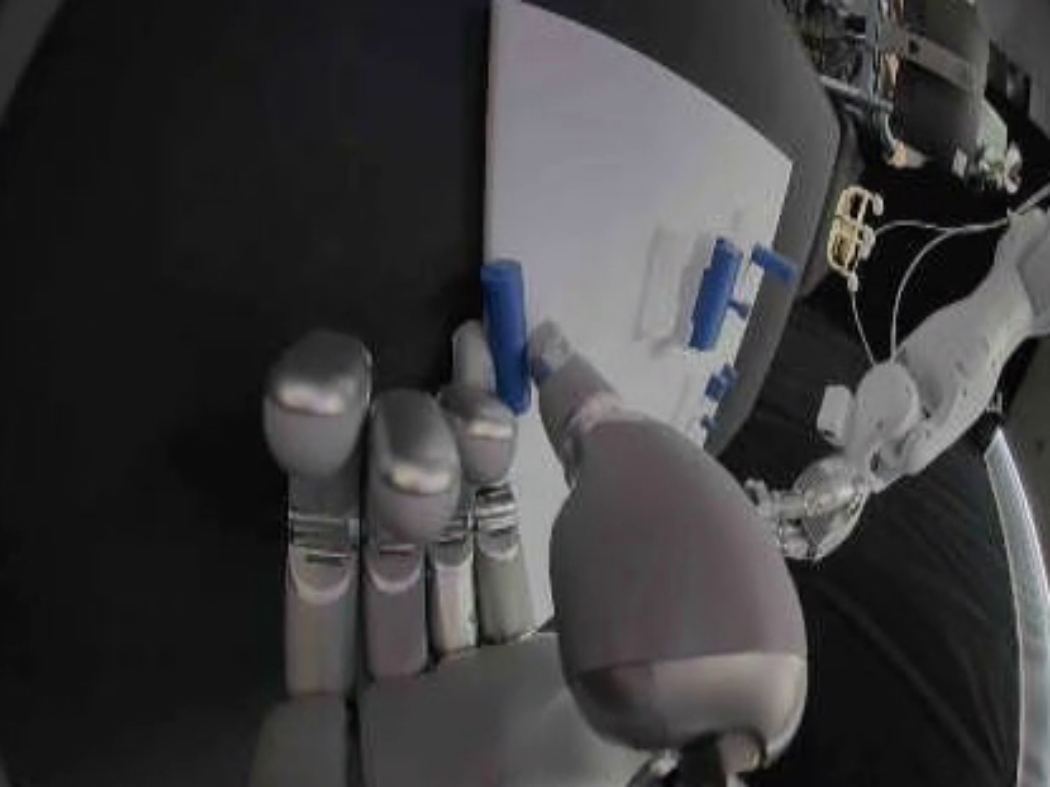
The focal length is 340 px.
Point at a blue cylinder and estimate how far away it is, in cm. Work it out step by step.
Location: (717, 289)
Edges: (699, 350), (729, 243)
Size in the image = √((729 − 699)² + (350 − 243)²) = 111 px
Physical size ≈ 6.2 cm
Distance = focal length × physical size ÷ size in the image = 340 × 6.2 ÷ 111 = 19.0 cm
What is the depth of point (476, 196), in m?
0.103
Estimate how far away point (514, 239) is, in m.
0.116
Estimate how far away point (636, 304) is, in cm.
18.3
